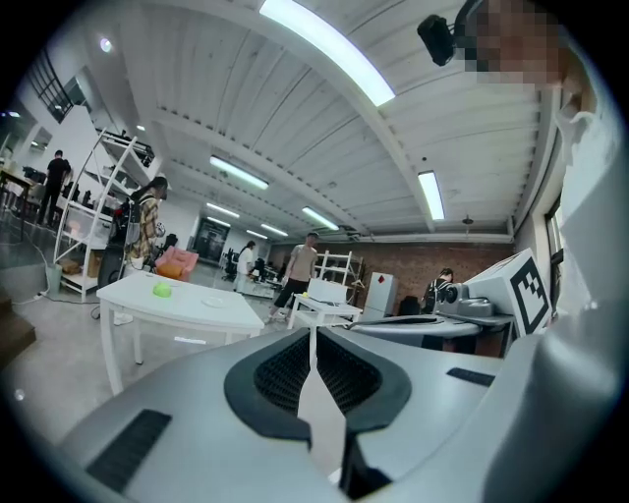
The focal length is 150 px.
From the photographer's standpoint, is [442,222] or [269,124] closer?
[269,124]

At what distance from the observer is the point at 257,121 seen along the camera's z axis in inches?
65.77

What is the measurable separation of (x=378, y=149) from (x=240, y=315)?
96.74 inches

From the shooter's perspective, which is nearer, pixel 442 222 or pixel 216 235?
pixel 442 222

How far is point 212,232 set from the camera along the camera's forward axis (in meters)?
5.543

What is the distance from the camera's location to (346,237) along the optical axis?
494.4 cm

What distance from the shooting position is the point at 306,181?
9.808ft

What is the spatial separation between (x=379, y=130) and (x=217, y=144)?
251.5 cm

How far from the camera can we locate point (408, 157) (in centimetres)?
165.9

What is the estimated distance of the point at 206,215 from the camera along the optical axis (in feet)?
17.503

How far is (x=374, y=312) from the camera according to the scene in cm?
315.6

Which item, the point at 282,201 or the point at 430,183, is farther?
the point at 282,201

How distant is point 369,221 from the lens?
4049 millimetres

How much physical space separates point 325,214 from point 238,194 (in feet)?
9.027

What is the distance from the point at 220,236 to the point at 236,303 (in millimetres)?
5999

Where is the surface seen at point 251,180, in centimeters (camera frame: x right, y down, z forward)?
(-123.6, -145.4, 265.1)

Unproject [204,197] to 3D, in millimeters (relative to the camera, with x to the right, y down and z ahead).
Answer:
(-4180, -2147, 4801)
